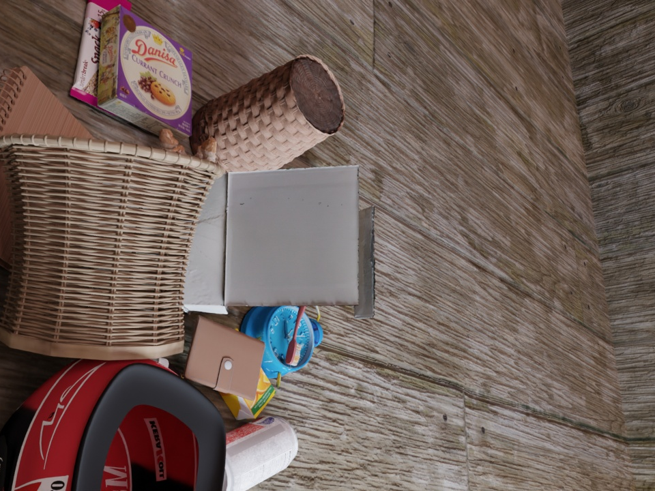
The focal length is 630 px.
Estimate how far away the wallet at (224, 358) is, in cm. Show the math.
Edge pixels: (190, 348), (260, 368)
Actual size ≈ 9.9 cm
Size in the image = √((260 − 190)² + (368 − 348)²) = 73 px
Distance from the camera = focal length × actual size ÷ size in the image = 630 × 9.9 ÷ 73 = 85.4 cm
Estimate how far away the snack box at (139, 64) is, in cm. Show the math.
Edge pixels: (107, 12), (187, 137)
Actual size ≈ 21.2 cm
Size in the image = √((187 − 107)² + (137 − 12)²) = 148 px
Distance from the camera = focal length × actual size ÷ size in the image = 630 × 21.2 ÷ 148 = 90.2 cm
